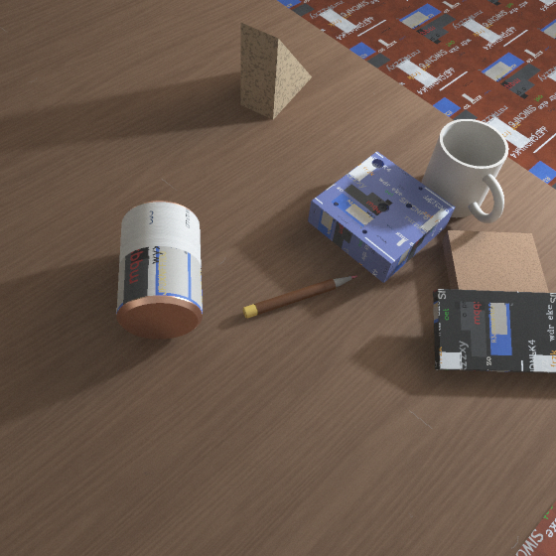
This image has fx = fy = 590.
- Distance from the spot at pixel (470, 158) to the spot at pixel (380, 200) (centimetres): 13.0
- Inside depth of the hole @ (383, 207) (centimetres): 0.4
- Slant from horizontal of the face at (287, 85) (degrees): 90
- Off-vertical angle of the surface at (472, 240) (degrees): 90
